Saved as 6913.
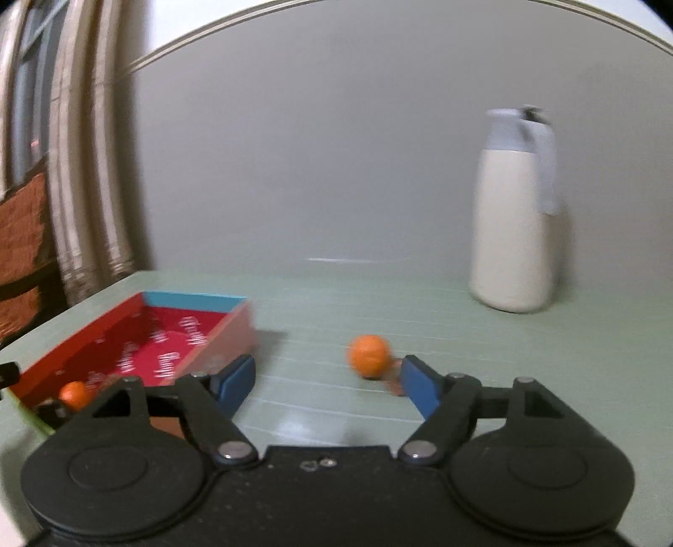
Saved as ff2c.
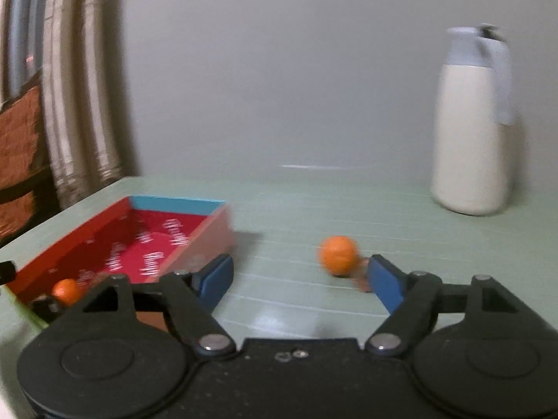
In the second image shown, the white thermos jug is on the right.
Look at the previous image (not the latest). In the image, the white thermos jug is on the right.
